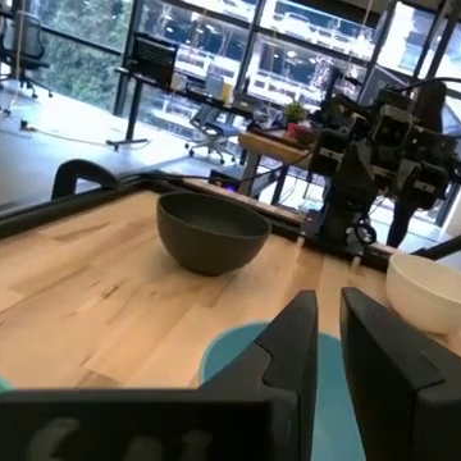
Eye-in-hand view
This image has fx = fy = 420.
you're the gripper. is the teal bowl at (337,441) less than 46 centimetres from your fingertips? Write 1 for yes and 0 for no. 1
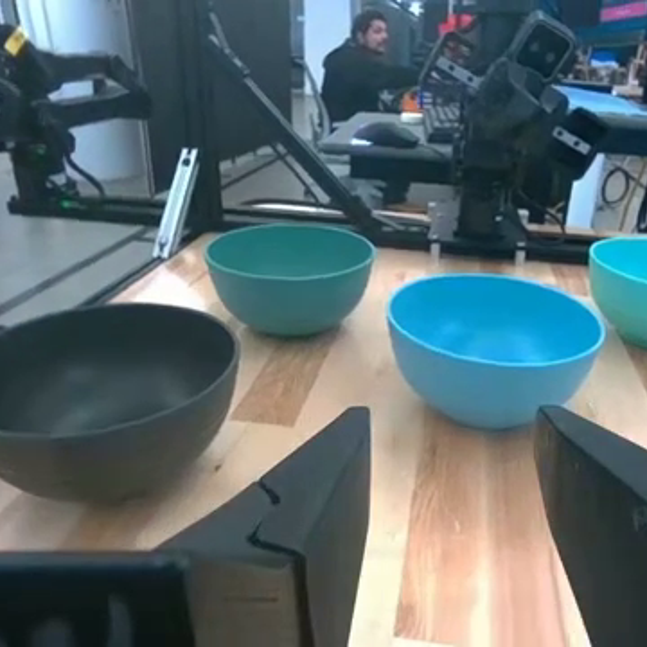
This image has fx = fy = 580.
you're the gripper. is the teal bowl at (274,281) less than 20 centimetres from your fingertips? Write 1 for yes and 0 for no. 0
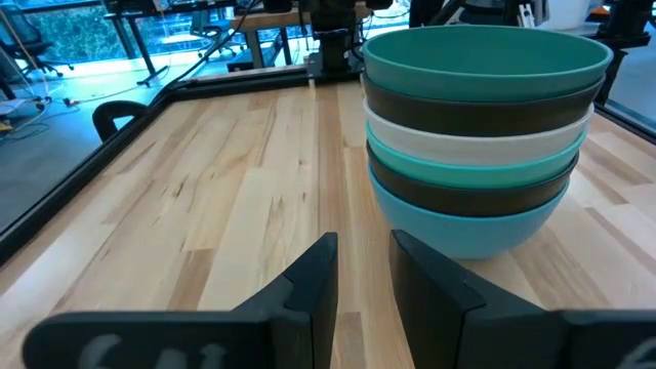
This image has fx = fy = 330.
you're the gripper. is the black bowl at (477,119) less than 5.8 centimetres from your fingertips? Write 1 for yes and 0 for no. 0
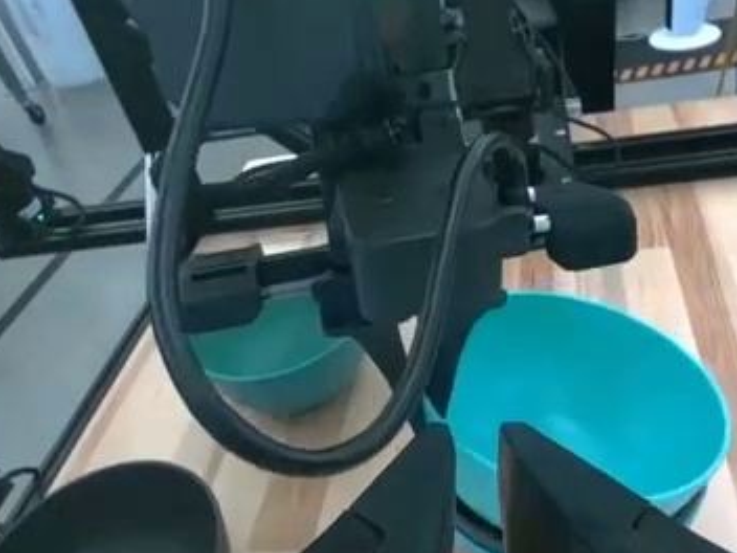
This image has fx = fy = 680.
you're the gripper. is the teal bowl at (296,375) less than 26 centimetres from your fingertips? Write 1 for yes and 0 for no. 0
